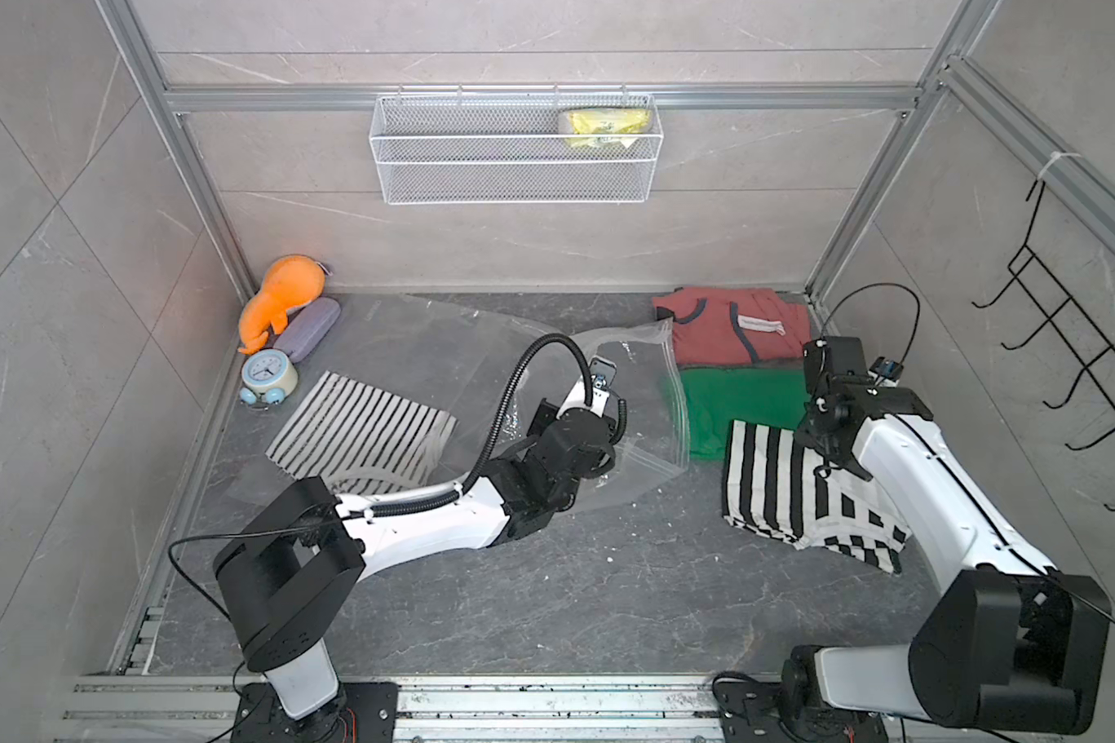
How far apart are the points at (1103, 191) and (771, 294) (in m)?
0.573
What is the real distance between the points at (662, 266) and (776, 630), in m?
0.693
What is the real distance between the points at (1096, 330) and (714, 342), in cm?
51.6
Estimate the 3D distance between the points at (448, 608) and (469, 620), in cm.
3.4
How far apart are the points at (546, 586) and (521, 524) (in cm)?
29.9
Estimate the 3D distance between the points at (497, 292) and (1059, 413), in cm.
88.1
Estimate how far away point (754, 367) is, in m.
1.104
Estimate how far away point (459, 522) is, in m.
0.549
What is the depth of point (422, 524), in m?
0.521
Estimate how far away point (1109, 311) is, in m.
0.680
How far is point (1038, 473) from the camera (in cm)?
77.5
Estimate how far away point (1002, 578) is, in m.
0.423
